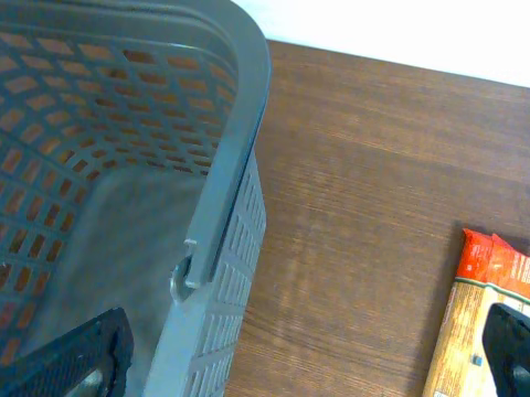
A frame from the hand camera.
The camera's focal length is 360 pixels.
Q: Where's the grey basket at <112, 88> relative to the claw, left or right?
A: Left.
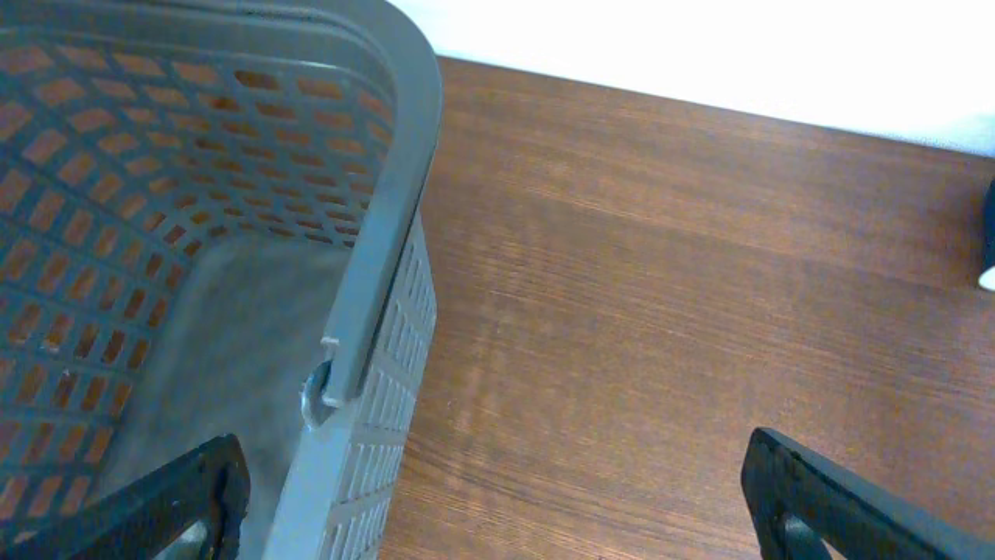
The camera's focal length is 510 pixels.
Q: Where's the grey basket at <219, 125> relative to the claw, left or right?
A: Left.
